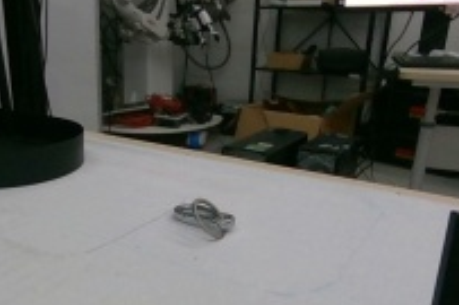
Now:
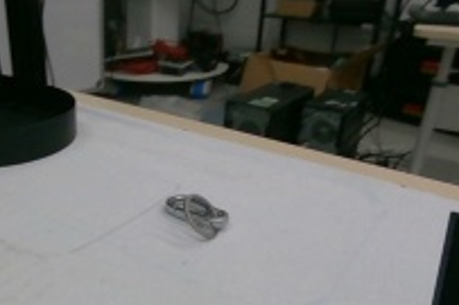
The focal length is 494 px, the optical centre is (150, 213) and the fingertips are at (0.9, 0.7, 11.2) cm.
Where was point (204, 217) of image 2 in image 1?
[212, 220]
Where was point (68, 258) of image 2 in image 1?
[84, 257]
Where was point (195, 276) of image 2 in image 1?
[206, 269]
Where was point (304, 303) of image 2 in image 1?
[312, 288]
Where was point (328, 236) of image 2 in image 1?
[331, 234]
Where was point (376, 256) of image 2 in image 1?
[378, 249]
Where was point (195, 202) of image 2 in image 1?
[202, 207]
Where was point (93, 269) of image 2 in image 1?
[109, 265]
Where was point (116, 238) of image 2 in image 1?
[129, 240]
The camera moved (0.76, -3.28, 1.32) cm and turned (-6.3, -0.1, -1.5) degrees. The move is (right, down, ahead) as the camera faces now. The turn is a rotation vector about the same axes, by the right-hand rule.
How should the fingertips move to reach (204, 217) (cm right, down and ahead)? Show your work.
Match in image 1: (212, 220)
Lens distortion: small
Corrected for the turn = (212, 220) rotated by (6.3, 0.1, 1.5) degrees = (214, 167)
Parallax in y = 167 - 217 = -50 px
Pixels from centre = 167 - 213 = -46 px
Depth = (focal length · move down - pixels from centre · move ahead) / parallax = (494 · (-3.28) - (-46) · 1.32) / (-50) = (-1620.32 - (-60.72)) / (-50) = -1559.6 / (-50) = 31.2 cm
Right of the camera = (x - centre x) · depth / focal length = (204 - 150) · 31.2 / 494 = 3.4 cm
Down from the camera = (y - centre y) · depth / focal length = (217 - 213) · 31.2 / 494 = 0.3 cm
Offset = (right, down, depth) - fingertips = (3.4, 0.3, 31.2) - (0.9, 0.7, 11.2) = (2.5, -0.4, 20.0) cm
Between the fingers? no
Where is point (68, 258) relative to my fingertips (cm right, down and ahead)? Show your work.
Match in image 1: (84, 257)
Lens distortion: small
Corrected for the turn = (84, 257) rotated by (6.3, 0.1, 1.5) degrees = (85, 201)
Parallax in y = 201 - 258 = -57 px
Pixels from centre = 201 - 213 = -12 px
Depth = (focal length · move down - pixels from centre · move ahead) / parallax = (494 · (-3.28) - (-12) · 1.32) / (-57) = (-1620.32 - (-15.84)) / (-57) = -1604.48 / (-57) = 28.1 cm
Right of the camera = (x - centre x) · depth / focal length = (68 - 150) · 28.1 / 494 = -4.7 cm
Down from the camera = (y - centre y) · depth / focal length = (258 - 213) · 28.1 / 494 = 2.6 cm
Offset = (right, down, depth) - fingertips = (-4.7, 2.6, 28.1) - (0.9, 0.7, 11.2) = (-5.6, 1.9, 16.9) cm
Between the fingers? no
